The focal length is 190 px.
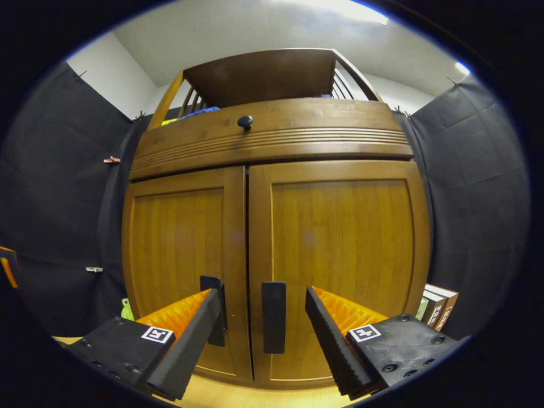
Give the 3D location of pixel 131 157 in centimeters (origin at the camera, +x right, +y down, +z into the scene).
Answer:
(-78.5, -30.6, 76.6)

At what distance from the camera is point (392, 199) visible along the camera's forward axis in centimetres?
22.0

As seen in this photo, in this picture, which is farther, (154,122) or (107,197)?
(107,197)

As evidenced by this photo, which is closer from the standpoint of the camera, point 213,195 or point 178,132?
point 213,195

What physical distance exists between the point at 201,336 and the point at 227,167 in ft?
0.847

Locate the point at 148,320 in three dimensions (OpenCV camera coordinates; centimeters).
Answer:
(-7.5, 8.2, 6.9)

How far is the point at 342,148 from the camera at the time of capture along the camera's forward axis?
248 millimetres

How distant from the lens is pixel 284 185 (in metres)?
0.248

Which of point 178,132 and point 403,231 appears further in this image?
point 178,132

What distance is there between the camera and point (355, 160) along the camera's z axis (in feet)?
0.786

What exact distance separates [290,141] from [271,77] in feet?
1.897

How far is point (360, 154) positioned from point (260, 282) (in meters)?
0.255

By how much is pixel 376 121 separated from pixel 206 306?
37.8 centimetres

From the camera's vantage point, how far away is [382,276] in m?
0.199

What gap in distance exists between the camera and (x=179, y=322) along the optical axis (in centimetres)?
7.8

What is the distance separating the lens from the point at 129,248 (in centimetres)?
25.8

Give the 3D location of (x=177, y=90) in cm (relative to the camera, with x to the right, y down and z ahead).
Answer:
(-32.7, -46.8, 46.0)

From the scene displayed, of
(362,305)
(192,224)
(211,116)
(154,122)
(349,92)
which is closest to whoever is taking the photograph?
(362,305)

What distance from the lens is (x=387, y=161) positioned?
230 millimetres

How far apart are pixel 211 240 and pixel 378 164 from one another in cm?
28.2

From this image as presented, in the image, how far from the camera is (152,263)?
0.830 feet

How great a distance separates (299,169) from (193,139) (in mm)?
206

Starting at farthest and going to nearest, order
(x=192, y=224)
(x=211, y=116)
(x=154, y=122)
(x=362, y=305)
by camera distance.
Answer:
(x=154, y=122) > (x=211, y=116) > (x=192, y=224) > (x=362, y=305)
